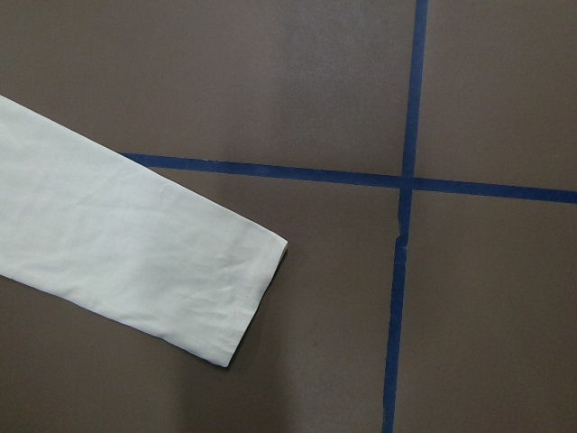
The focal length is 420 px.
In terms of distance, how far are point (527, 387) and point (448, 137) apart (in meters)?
0.217

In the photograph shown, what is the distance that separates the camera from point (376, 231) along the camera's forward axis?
0.350 metres

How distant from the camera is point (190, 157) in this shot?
35.6cm

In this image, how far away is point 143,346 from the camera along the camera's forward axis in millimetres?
357

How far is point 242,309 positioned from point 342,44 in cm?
23.8

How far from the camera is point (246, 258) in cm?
34.7

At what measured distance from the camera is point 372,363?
13.66 inches

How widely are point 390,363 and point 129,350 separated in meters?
0.221

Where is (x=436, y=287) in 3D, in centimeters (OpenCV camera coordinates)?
(12.3, 6.0, 34.7)

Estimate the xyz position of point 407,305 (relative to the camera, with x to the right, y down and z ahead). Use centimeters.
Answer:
(9.8, 7.5, 34.8)

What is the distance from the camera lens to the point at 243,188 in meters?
0.356

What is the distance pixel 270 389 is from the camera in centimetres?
35.1

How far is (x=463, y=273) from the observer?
34.7 centimetres

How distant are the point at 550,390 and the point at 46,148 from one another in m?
0.468

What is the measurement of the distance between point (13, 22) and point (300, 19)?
0.824 feet

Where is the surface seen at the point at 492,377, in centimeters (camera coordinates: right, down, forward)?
(16.8, 13.4, 34.3)

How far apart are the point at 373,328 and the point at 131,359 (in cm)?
20.8

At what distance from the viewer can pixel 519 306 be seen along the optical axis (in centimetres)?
34.5
